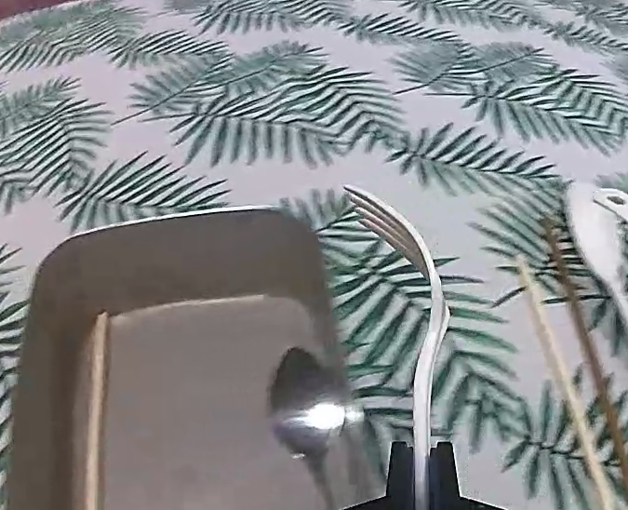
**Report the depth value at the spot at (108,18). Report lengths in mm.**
549

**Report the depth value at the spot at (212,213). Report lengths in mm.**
244

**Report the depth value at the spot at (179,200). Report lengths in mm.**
334

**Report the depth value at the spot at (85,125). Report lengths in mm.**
399

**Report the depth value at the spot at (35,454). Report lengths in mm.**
184

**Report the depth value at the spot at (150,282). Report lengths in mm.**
263

